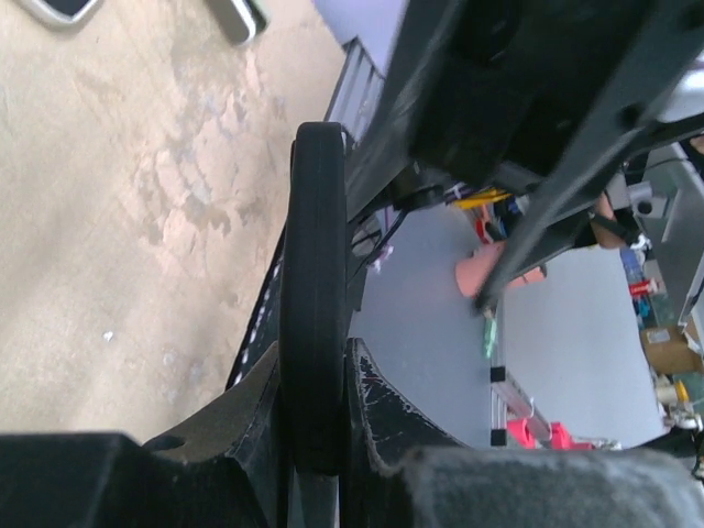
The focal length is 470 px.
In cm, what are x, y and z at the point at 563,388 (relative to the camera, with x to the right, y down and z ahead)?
(112.2, 66.2, 250.1)

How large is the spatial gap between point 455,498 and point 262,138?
0.464 meters

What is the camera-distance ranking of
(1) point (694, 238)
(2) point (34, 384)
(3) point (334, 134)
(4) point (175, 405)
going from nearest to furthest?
1. (3) point (334, 134)
2. (2) point (34, 384)
3. (4) point (175, 405)
4. (1) point (694, 238)

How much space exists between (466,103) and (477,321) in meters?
0.695

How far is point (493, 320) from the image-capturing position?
2.913 feet

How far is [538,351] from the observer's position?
260.6 centimetres

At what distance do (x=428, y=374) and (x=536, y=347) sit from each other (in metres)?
2.214

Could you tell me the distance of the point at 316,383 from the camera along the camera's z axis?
0.086m

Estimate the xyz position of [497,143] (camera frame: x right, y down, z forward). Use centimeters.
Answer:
(5.9, -4.9, 19.3)

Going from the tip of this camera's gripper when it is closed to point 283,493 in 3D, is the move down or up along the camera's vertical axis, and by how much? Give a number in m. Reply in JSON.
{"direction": "down", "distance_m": 0.019}

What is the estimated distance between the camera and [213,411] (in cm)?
8.8

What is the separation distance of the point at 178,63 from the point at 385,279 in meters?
0.330

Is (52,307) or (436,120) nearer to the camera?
(436,120)

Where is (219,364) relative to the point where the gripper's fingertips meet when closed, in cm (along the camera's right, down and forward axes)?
(-9.0, 4.9, 20.5)

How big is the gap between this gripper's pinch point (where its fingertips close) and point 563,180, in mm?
97

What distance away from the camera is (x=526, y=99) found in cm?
18.4

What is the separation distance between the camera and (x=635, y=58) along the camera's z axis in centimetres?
15.4

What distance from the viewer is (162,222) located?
1.112 ft

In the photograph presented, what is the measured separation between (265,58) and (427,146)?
36.3 cm

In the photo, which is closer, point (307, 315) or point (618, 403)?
point (307, 315)

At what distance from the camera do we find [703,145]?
146.7 cm

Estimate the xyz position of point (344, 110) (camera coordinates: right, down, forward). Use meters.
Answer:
(-0.010, -0.200, 0.620)

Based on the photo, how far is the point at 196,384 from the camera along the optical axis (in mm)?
331

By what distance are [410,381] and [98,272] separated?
397mm

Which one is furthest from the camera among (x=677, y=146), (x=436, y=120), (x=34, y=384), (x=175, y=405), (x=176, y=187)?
(x=677, y=146)

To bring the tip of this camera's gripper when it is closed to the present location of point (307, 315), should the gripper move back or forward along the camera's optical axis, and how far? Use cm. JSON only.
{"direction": "back", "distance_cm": 6.4}

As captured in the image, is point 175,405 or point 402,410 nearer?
point 402,410
